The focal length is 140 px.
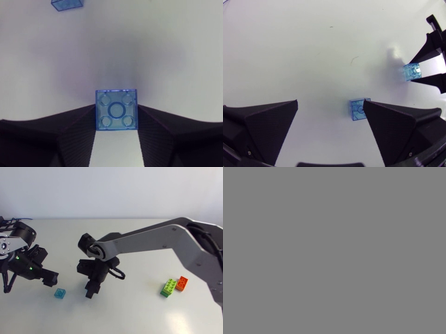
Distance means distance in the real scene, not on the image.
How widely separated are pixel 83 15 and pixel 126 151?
0.490 feet

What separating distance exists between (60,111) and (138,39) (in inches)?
4.21

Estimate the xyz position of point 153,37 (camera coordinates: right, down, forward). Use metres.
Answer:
(0.041, -0.045, 0.124)

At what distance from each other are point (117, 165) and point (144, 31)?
0.141 meters

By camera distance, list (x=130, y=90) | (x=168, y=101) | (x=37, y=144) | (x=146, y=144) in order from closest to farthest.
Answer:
(x=37, y=144) → (x=146, y=144) → (x=130, y=90) → (x=168, y=101)

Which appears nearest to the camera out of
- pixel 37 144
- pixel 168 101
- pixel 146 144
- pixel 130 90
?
pixel 37 144

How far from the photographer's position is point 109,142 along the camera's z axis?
127mm

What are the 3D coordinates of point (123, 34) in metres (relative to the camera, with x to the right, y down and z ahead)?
(0.012, -0.048, 0.127)

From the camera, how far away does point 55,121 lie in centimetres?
6.0

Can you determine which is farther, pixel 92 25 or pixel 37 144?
pixel 92 25

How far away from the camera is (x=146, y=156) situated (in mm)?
77

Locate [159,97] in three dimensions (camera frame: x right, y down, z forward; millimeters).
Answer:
(45, 14, 122)

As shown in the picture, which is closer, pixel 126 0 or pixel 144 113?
pixel 144 113

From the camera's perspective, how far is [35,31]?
14.0 cm

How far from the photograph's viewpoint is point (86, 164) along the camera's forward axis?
0.081 meters

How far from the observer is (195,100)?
118mm

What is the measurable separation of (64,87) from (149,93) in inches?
3.26

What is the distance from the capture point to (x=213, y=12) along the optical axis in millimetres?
114

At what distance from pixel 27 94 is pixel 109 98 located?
0.105 meters

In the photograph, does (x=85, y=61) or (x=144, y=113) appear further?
(x=85, y=61)

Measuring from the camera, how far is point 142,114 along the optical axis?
0.285 feet

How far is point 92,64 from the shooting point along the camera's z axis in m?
0.130

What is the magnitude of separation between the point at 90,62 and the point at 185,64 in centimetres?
9.4
